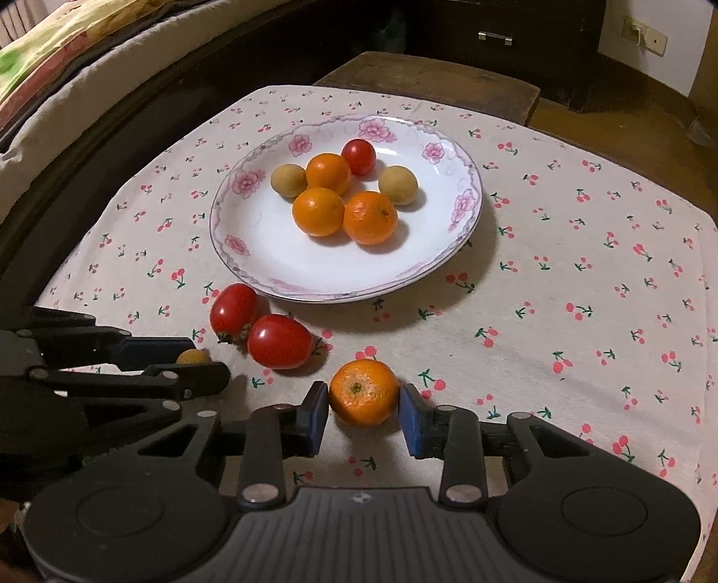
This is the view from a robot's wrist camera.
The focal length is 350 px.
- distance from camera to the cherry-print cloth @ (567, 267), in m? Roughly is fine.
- about 0.20 m
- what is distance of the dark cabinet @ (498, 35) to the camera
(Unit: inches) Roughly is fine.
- about 27 in
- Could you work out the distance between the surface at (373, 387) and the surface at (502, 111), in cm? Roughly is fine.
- about 35 cm
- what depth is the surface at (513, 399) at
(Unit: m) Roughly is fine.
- about 0.17 m
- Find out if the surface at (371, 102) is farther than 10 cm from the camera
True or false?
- true
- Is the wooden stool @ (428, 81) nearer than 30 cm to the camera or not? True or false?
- false
